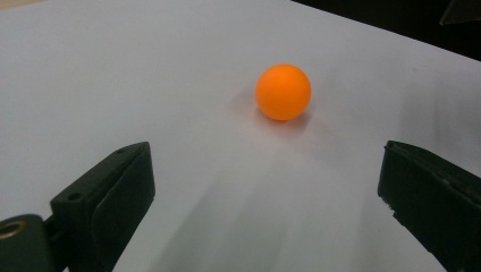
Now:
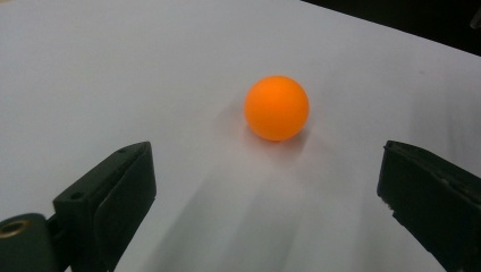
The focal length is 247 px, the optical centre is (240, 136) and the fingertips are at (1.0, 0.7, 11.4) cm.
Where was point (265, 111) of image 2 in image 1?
[274, 93]
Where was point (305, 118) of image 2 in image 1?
[308, 100]
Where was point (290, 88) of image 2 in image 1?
[296, 75]
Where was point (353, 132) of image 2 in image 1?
[350, 117]
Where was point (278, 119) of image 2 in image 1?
[285, 100]
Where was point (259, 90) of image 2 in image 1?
[268, 76]
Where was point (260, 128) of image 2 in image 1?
[269, 109]
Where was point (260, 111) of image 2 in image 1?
[269, 94]
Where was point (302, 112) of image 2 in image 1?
[305, 95]
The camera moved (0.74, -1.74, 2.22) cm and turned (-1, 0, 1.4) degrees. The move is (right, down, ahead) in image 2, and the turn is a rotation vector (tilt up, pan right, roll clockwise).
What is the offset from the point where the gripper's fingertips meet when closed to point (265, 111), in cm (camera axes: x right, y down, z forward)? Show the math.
Match in image 1: (274, 93)
Lens distortion: small
With the camera's turn undone = (274, 93) rotated by (1, 0, -1.4) degrees = (273, 88)
Parallax in y = 88 - 111 = -23 px
Pixels from centre = 88 - 136 = -48 px
Depth = (focal length · move down - pixels from centre · move ahead) / parallax = (247 · (-1.74) - (-48) · 2.22) / (-23) = (-429.78 - (-106.56)) / (-23) = -323.22 / (-23) = 14.1 cm
Right of the camera = (x - centre x) · depth / focal length = (265 - 240) · 14.1 / 247 = 1.4 cm
Down from the camera = (y - centre y) · depth / focal length = (111 - 136) · 14.1 / 247 = -1.4 cm
Offset = (right, down, depth) - fingertips = (1.4, -1.4, 14.1) - (1.0, 0.7, 11.4) = (0.4, -2.1, 2.7) cm
Between the fingers? no
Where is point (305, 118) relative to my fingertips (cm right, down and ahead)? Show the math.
Match in image 1: (308, 100)
Lens distortion: small
With the camera's turn undone = (308, 100) rotated by (1, 0, -1.4) degrees = (307, 94)
Parallax in y = 94 - 118 = -24 px
Pixels from centre = 94 - 136 = -42 px
Depth = (focal length · move down - pixels from centre · move ahead) / parallax = (247 · (-1.74) - (-42) · 2.22) / (-24) = (-429.78 - (-93.24)) / (-24) = -336.54 / (-24) = 14.0 cm
Right of the camera = (x - centre x) · depth / focal length = (305 - 240) · 14.0 / 247 = 3.7 cm
Down from the camera = (y - centre y) · depth / focal length = (118 - 136) · 14.0 / 247 = -1.0 cm
Offset = (right, down, depth) - fingertips = (3.7, -1.0, 14.0) - (1.0, 0.7, 11.4) = (2.7, -1.7, 2.6) cm
Between the fingers? no
